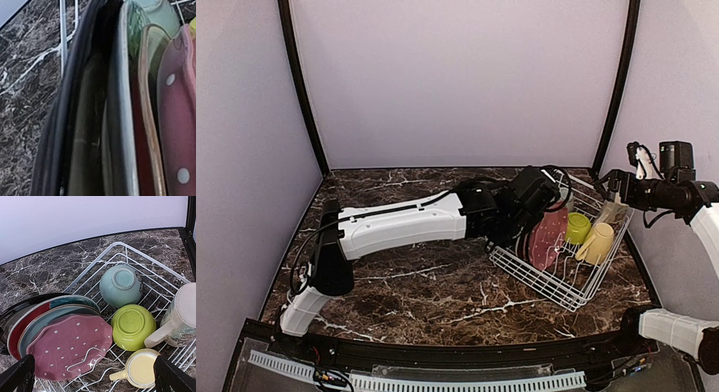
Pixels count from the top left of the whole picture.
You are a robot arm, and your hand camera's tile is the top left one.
Question: Report the depth value at the surface at (15, 188). Roughly is fine.
Answer: ~0.35 meters

Question: At what distance from the camera does the surface at (28, 16) appear? Roughly is fine.
Answer: ~0.51 meters

Question: So how far away from us is the surface at (170, 74) in this picture? Roughly is fine.
Answer: ~0.14 meters

Question: Depth reading at the surface at (21, 22)? Roughly is fine.
Answer: ~0.51 meters

Question: How far from the camera would you say the surface at (152, 174) is? Roughly is fine.
Answer: ~0.11 meters

Question: farther from camera: the surface at (182, 145) or the surface at (159, 9)?
Answer: The surface at (159, 9)

Question: Length of the straight line joining the surface at (182, 145) and the surface at (28, 16)? Roughly is fine.
Answer: ~0.45 meters

Question: So how far is the surface at (21, 22) from the surface at (159, 9)? Roughly is fine.
Answer: ~0.29 meters

